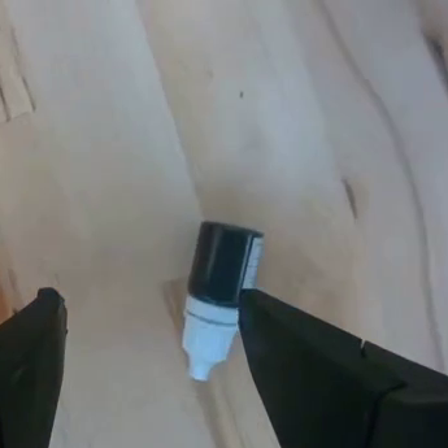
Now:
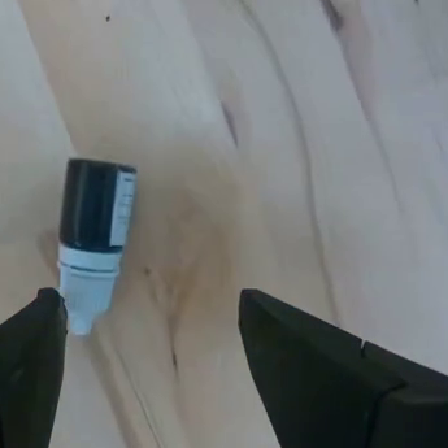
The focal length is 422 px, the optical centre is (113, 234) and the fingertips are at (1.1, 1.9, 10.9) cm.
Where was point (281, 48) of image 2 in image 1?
[405, 133]
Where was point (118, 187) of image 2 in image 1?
[251, 251]
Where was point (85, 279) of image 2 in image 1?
[210, 331]
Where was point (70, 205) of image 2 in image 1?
[203, 262]
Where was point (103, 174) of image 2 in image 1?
[238, 240]
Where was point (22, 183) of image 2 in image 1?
[151, 237]
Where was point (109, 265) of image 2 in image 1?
[234, 319]
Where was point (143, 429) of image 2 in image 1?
out of view
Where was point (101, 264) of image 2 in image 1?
[227, 318]
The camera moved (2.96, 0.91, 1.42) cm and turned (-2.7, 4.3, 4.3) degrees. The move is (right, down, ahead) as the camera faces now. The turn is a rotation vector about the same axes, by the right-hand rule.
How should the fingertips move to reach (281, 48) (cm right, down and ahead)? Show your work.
Same point in image 1: (405, 133)
Lens distortion: small
With the camera's turn undone = (405, 133) rotated by (2.7, -4.3, -4.3) degrees = (355, 97)
Shift in x = 355 - 281 = 74 px
Pixels from centre = 355 - 113 = 242 px
Depth = (focal length · move right - pixels from centre · move ahead) / shift = (422 · 2.96 - 242 · 1.42) / 74 = (1249.12 - 343.64) / 74 = 905.48 / 74 = 12.2 cm
Right of the camera = (x - centre x) · depth / focal length = (281 - 113) · 12.2 / 422 = 4.9 cm
Down from the camera = (y - centre y) · depth / focal length = (48 - 234) · 12.2 / 422 = -5.4 cm
Offset = (right, down, depth) - fingertips = (4.9, -5.4, 12.2) - (1.1, 1.9, 10.9) = (3.8, -7.3, 1.3) cm
Would closing now pinch that exact spot? no
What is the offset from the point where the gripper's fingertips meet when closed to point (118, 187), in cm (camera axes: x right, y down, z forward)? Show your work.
Same point in image 1: (251, 251)
Lens distortion: small
With the camera's turn undone = (251, 251) rotated by (2.7, -4.3, -4.3) degrees = (217, 222)
Shift in x = 217 - 118 = 99 px
Pixels from centre = 217 - 113 = 104 px
Depth = (focal length · move right - pixels from centre · move ahead) / shift = (422 · 2.96 - 104 · 1.42) / 99 = (1249.12 - 147.68) / 99 = 1101.44 / 99 = 11.1 cm
Right of the camera = (x - centre x) · depth / focal length = (118 - 113) · 11.1 / 422 = 0.1 cm
Down from the camera = (y - centre y) · depth / focal length = (187 - 234) · 11.1 / 422 = -1.2 cm
Offset = (right, down, depth) - fingertips = (0.1, -1.2, 11.1) - (1.1, 1.9, 10.9) = (-1.0, -3.1, 0.2) cm
Would closing now pinch that exact spot? no
